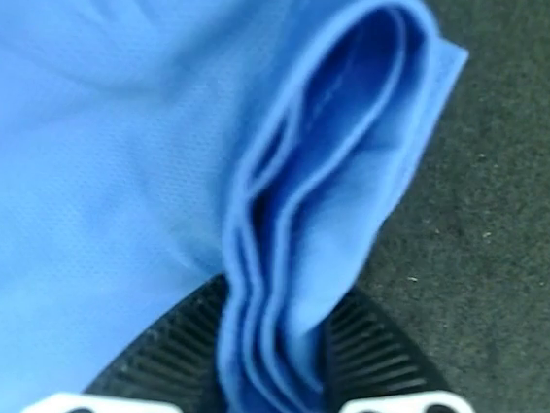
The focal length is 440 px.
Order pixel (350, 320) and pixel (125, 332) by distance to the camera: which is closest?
Pixel (350, 320)

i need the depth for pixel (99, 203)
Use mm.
Around 124 millimeters

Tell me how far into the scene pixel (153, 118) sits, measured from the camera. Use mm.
Around 119 millimeters

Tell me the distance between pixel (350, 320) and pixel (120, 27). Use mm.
Around 93 millimeters

